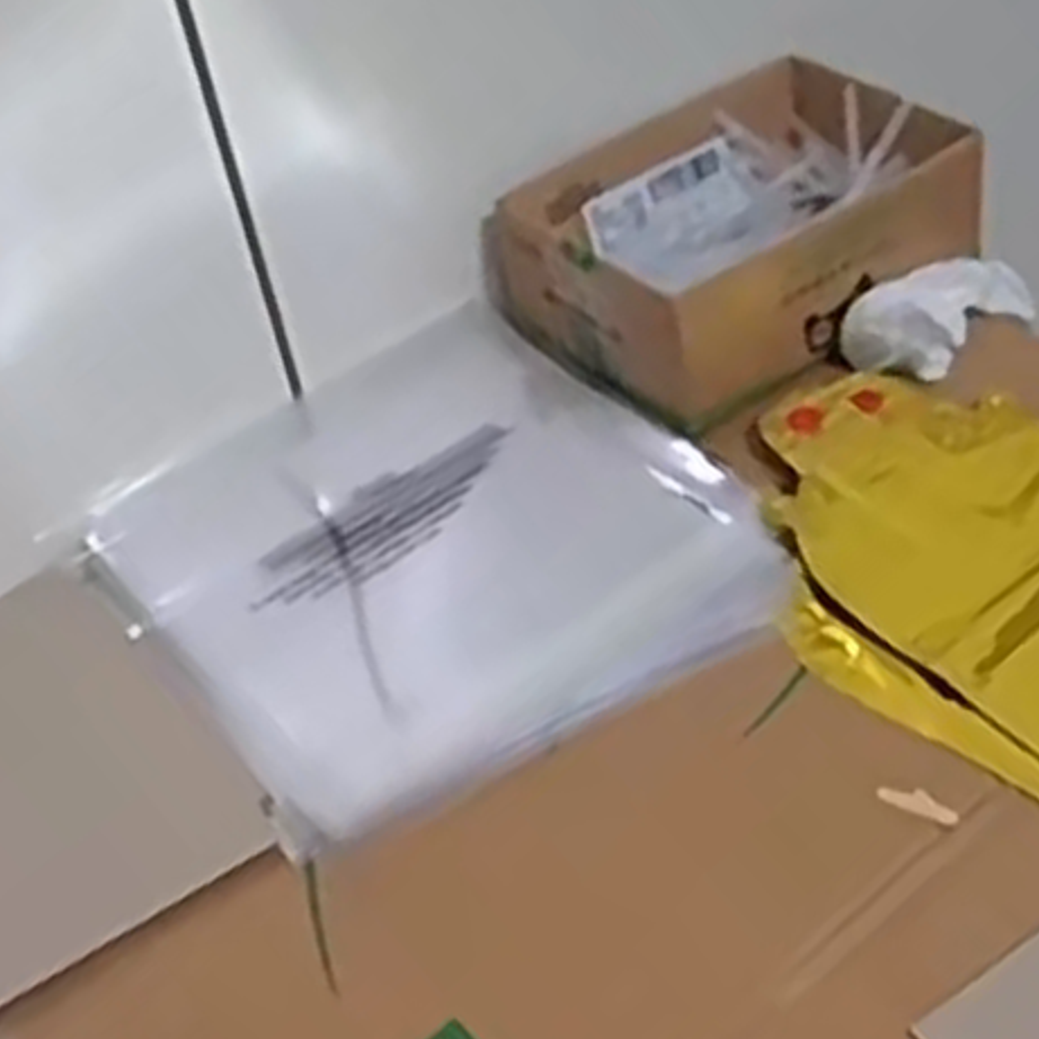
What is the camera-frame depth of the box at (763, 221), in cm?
74.9
